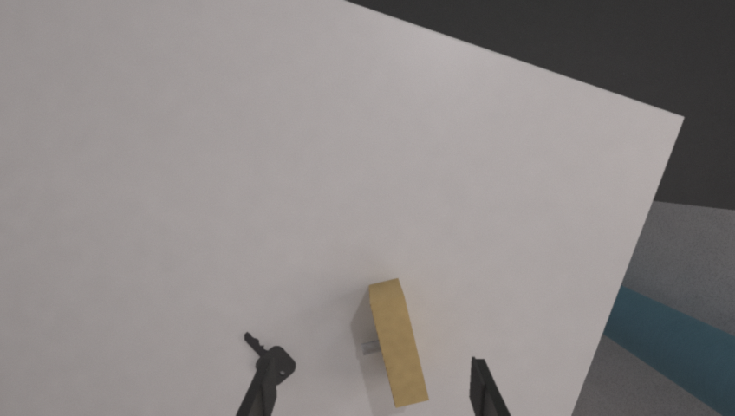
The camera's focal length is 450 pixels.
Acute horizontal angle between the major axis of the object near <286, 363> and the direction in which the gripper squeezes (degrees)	49
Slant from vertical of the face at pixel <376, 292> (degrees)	0
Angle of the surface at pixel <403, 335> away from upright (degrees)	90
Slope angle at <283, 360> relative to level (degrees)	1
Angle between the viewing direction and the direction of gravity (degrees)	5
